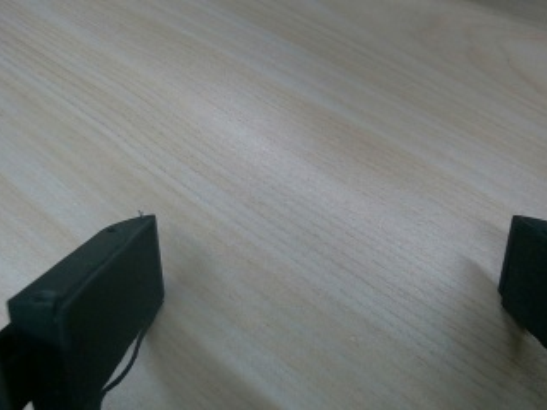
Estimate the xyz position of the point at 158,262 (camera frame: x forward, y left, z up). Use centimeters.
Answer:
(8.4, 2.5, -1.3)

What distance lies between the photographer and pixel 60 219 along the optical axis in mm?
114

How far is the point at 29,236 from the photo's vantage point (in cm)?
11.2

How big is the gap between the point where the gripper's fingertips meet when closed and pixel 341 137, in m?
0.031

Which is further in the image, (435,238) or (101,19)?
(101,19)

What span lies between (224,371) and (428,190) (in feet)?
0.251

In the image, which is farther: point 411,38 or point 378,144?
point 411,38

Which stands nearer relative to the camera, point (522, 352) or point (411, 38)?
point (522, 352)

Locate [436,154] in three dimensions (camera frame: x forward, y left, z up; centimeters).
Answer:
(11.6, -5.2, 1.6)

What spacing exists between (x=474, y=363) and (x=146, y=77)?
13.8 centimetres

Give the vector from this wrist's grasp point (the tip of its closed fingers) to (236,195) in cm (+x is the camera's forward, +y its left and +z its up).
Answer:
(0.2, 2.7, 0.9)

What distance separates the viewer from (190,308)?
0.099 m

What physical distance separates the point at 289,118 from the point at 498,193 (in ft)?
0.230

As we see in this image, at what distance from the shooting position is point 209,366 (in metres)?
0.092

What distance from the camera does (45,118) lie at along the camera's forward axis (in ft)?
0.435

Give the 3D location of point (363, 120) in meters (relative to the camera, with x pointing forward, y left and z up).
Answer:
(0.124, -0.031, 0.029)

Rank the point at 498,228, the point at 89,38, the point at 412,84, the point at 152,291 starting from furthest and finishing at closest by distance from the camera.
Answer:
the point at 89,38 → the point at 412,84 → the point at 498,228 → the point at 152,291

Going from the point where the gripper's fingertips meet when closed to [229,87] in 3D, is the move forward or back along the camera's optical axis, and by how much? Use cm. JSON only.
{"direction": "forward", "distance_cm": 2.3}

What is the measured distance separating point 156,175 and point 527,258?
102 millimetres

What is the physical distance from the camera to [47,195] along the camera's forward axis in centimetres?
11.8

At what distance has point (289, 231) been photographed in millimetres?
107

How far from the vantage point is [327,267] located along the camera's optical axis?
10.1cm

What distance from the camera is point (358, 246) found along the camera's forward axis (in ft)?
0.340

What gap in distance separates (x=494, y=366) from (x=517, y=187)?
0.054 m

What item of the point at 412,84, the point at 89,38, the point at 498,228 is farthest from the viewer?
the point at 89,38

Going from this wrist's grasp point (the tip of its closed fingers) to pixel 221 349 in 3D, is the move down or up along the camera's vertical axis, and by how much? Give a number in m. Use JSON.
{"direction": "down", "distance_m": 0.030}

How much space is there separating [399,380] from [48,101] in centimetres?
14.4
